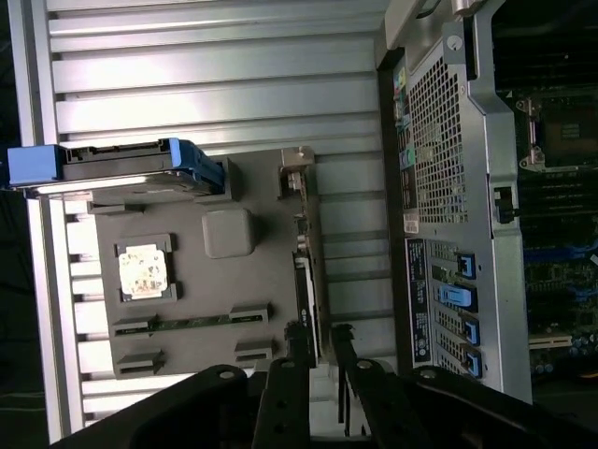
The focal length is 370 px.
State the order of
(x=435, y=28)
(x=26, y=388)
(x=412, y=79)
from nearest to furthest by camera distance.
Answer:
(x=435, y=28)
(x=412, y=79)
(x=26, y=388)

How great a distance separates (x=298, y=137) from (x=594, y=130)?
284mm

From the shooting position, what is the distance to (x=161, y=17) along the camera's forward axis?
35.9cm

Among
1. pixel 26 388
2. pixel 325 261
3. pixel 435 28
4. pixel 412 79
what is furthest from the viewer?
pixel 26 388

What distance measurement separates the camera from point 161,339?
1.175ft

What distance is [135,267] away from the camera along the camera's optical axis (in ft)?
1.126

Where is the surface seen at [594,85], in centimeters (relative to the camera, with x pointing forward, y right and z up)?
(34.8, 28.3, 13.7)

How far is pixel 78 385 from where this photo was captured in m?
0.370

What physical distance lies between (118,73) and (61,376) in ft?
1.020

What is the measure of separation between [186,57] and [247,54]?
0.197 ft

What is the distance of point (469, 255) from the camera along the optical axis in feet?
0.734

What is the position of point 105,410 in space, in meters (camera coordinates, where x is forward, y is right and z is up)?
(0.371, -0.197, -0.185)

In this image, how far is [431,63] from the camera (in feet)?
0.848

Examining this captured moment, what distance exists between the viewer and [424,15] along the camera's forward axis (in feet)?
0.825

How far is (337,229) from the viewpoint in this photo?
368mm

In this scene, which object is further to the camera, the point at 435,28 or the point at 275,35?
the point at 275,35

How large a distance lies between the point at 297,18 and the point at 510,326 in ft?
1.077

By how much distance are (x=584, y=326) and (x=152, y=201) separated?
1.404 ft

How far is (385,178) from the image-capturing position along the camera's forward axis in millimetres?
350

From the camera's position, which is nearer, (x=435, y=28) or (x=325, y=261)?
(x=435, y=28)

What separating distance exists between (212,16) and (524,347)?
380mm

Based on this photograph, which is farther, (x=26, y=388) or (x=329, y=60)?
(x=26, y=388)

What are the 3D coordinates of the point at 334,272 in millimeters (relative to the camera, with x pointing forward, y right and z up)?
(370, 36, -44)
